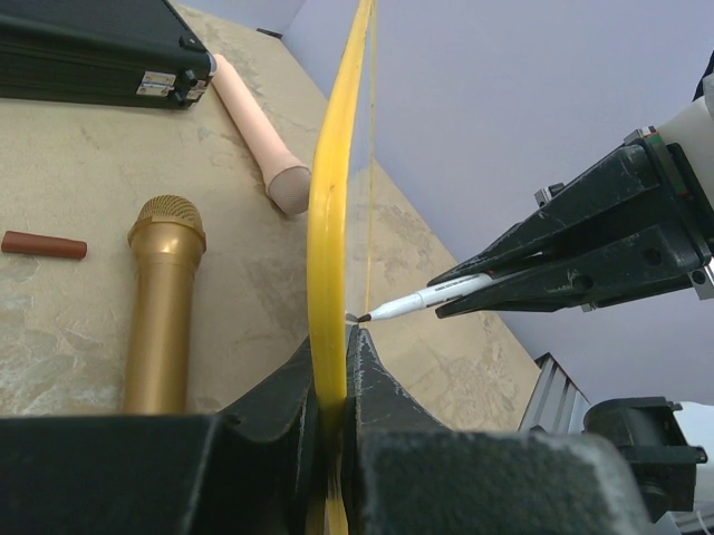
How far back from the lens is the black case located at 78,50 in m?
0.316 m.
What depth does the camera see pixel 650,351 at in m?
0.603 m.
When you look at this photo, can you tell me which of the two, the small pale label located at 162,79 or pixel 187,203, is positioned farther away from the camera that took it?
The small pale label located at 162,79.
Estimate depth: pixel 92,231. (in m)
0.291 m.
